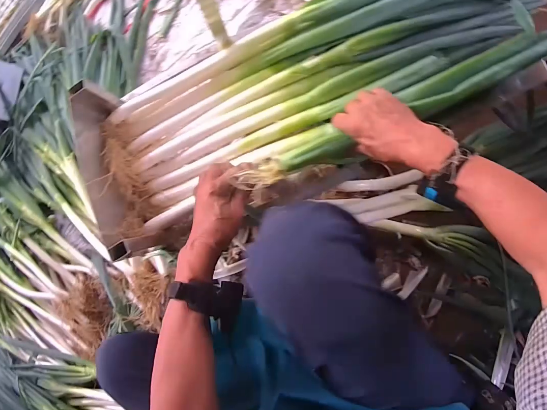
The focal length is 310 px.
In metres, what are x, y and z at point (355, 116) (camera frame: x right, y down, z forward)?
(0.108, -0.119, 0.398)

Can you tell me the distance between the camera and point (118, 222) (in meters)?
0.454

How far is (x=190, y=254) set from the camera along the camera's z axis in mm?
384

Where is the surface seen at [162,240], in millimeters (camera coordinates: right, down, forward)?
(-196, 63, 522)

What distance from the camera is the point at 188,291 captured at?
0.359 metres

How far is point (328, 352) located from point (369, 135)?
0.871 feet

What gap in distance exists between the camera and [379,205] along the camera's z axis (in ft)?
2.002

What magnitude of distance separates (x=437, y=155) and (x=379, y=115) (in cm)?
10.0

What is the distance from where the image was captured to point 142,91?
0.566 meters

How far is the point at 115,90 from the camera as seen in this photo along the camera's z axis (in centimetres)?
75.3

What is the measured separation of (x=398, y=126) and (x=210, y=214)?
266 millimetres

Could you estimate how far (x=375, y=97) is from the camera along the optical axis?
15.65 inches

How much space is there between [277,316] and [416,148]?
0.244 m

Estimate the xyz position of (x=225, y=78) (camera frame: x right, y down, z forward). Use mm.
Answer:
(-97, -224, 535)

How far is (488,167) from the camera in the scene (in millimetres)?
273

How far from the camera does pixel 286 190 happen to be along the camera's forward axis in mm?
525
